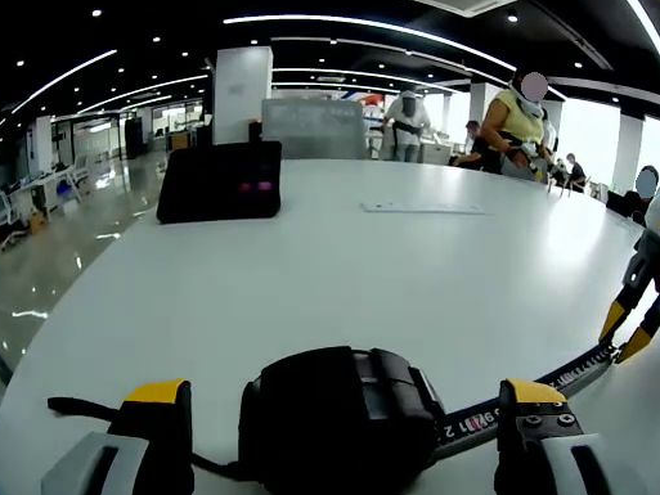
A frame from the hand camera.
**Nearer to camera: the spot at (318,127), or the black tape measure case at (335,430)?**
the black tape measure case at (335,430)

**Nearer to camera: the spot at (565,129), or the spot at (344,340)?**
the spot at (344,340)

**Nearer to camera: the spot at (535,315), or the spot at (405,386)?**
the spot at (405,386)

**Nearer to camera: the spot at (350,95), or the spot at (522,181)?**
the spot at (522,181)

